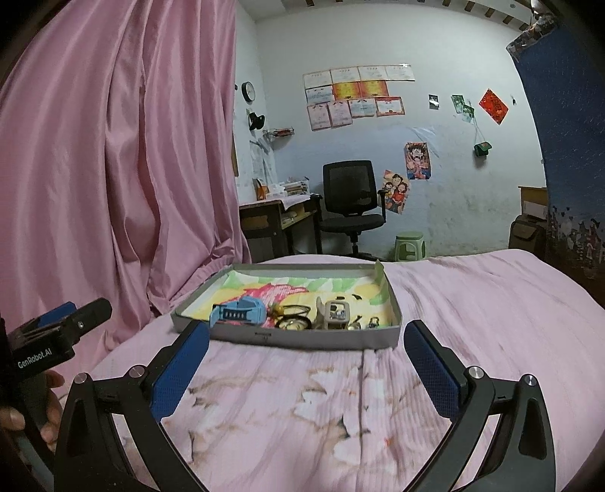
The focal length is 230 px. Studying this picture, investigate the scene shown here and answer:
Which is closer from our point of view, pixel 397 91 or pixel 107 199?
pixel 107 199

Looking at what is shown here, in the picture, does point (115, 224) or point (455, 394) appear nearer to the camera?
point (455, 394)

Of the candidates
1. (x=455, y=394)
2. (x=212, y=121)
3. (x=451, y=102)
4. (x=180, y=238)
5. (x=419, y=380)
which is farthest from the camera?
(x=451, y=102)

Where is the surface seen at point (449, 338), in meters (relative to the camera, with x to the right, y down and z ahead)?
(0.199, 0.114, 0.257)

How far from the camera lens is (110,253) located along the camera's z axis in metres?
0.44

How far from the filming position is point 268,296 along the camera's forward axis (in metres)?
0.44

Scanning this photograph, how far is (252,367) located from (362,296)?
9.85 inches

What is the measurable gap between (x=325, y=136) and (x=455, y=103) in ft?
4.76

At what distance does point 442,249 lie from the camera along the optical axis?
79.67 inches

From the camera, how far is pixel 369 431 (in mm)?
157

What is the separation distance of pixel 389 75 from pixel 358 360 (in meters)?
2.53

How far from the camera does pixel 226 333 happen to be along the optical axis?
0.991ft

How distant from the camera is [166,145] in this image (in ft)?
2.50

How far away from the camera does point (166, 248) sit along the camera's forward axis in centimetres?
64.4

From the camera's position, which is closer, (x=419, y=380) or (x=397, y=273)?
(x=419, y=380)

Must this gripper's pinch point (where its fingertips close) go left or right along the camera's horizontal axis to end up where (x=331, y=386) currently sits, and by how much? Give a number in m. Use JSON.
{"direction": "right", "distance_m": 0.029}

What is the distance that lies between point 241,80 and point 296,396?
7.126ft

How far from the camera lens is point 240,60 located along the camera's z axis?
148.6cm

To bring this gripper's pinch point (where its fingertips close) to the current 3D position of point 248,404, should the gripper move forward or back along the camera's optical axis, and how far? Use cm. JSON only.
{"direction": "forward", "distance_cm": 5.7}

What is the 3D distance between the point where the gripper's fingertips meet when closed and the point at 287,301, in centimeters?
29.8

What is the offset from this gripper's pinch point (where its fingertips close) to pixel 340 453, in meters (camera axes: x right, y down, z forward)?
(0.029, 0.126, 0.009)

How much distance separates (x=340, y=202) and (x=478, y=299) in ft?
5.61

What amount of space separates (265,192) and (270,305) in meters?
1.49

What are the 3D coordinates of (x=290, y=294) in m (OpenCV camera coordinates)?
(-0.025, 0.077, 0.450)

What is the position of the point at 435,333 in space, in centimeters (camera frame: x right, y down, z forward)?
(18.8, 11.1, 28.0)

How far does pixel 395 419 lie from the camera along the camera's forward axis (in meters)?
0.17

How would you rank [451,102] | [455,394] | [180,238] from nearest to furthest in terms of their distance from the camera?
[455,394]
[180,238]
[451,102]
